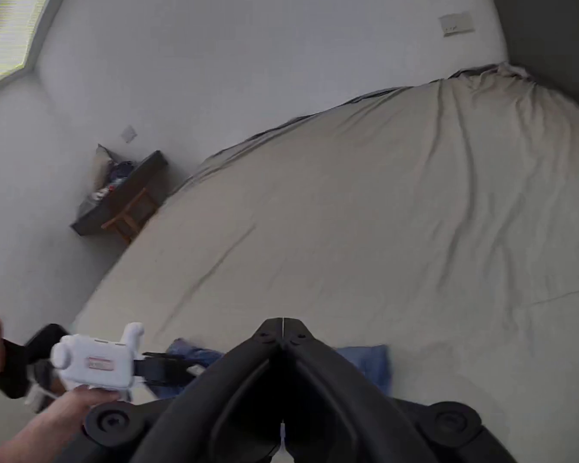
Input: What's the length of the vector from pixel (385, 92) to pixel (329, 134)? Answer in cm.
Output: 45.0
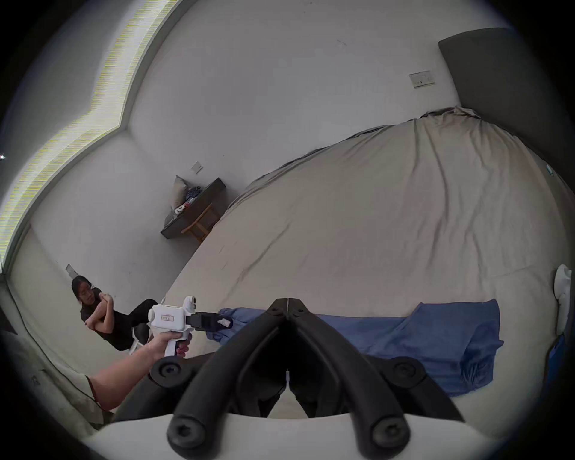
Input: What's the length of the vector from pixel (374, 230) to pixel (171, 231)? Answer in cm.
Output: 199.1
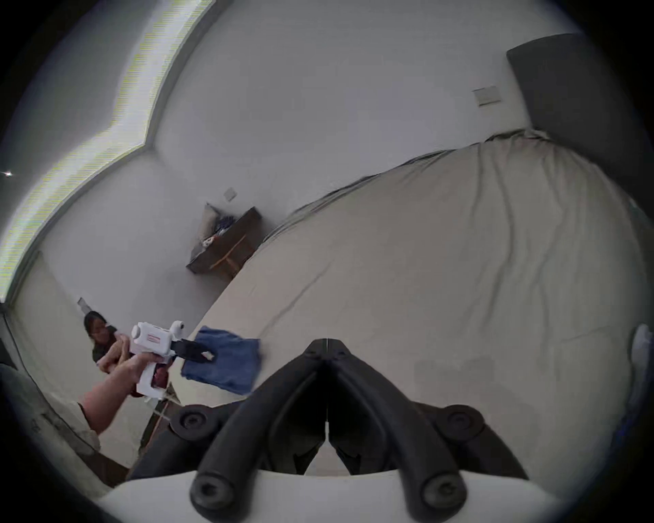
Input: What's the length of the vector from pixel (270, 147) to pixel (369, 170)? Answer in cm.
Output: 74.7
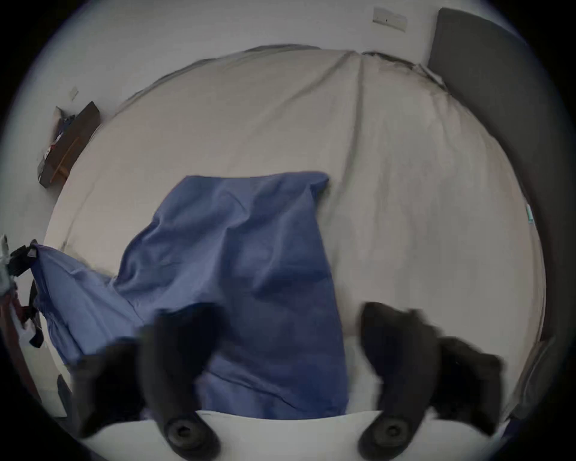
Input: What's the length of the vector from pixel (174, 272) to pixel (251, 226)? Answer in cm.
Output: 12.0
